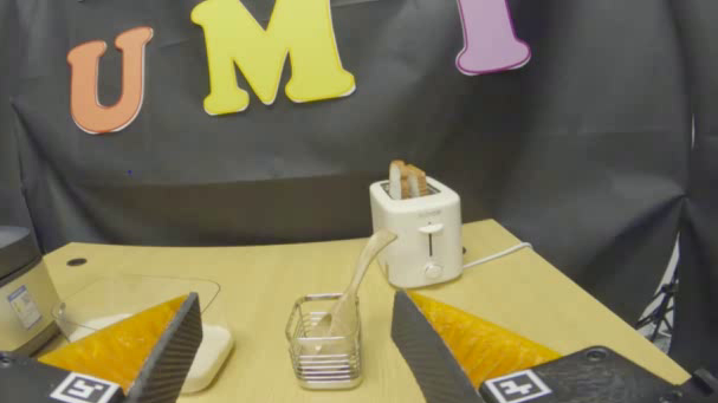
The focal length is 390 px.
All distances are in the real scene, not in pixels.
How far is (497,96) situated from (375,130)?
0.269 m

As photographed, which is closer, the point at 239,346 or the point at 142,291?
the point at 239,346

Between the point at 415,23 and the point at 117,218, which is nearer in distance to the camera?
the point at 415,23

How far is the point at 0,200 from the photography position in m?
0.772

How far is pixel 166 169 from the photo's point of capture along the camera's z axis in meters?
0.857

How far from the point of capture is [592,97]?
26.63 inches

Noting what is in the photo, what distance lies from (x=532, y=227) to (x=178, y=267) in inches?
31.30

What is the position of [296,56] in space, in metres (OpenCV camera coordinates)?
(-0.130, -0.353, 0.753)

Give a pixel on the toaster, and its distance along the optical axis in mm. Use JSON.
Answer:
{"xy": [415, 229], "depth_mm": 587}

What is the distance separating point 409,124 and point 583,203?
447 millimetres

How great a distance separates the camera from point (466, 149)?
30.73 inches

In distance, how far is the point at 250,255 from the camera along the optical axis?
0.836m

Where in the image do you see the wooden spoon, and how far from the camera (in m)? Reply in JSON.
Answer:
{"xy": [361, 271], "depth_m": 0.444}

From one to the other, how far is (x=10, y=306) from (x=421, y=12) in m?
0.913

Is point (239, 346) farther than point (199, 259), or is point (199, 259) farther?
point (199, 259)

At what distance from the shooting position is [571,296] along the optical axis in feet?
1.680

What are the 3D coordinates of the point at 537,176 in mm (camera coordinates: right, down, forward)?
(396, -45, 778)

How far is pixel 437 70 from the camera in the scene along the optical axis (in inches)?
27.91

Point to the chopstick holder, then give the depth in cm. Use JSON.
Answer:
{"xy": [324, 342], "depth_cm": 36.9}

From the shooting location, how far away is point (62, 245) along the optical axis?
0.942 meters
